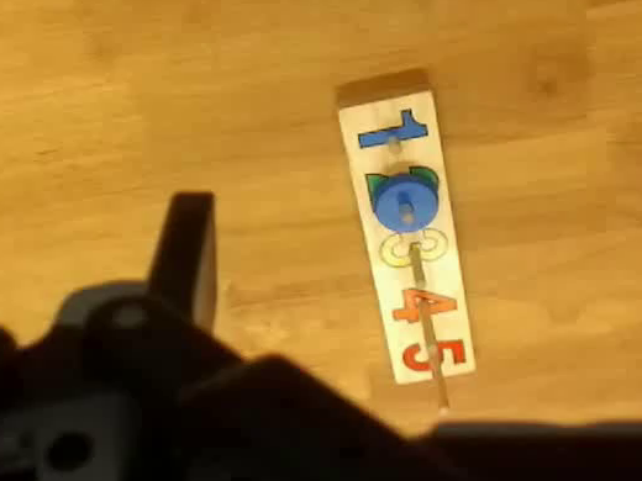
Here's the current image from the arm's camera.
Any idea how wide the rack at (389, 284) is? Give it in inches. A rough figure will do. Looks like 2 in.
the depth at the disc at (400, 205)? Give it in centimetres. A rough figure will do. Roughly 53 cm from the viewpoint.
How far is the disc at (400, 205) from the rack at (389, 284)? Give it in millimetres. Somewhere around 67 mm.
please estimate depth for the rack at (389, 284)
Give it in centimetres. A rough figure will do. Around 57 cm.
